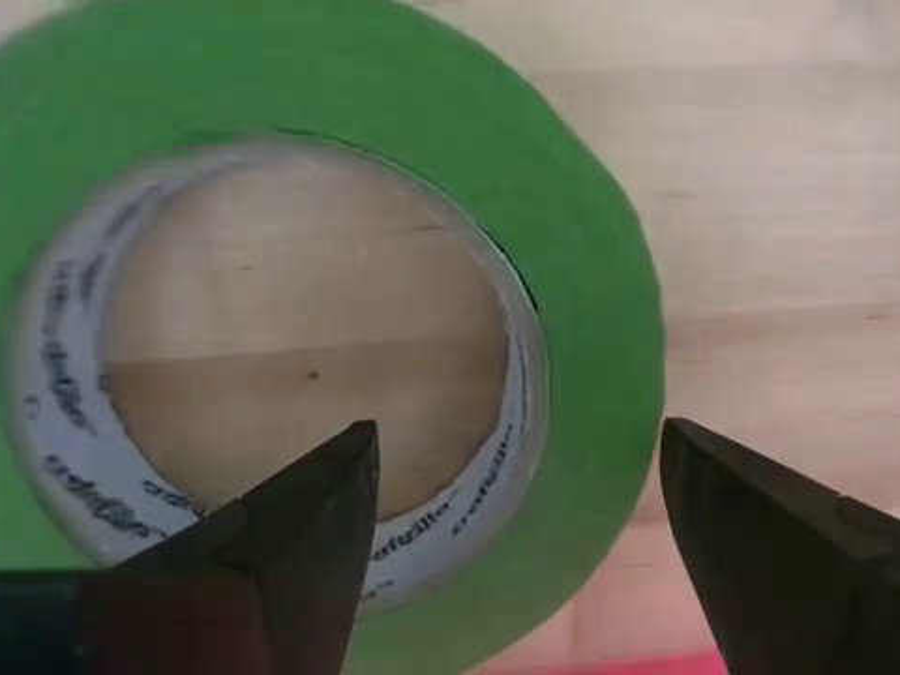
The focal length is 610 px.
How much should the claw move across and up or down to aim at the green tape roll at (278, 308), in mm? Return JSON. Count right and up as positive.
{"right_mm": -45, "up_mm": 22}
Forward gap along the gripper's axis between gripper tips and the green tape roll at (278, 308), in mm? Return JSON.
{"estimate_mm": 11}
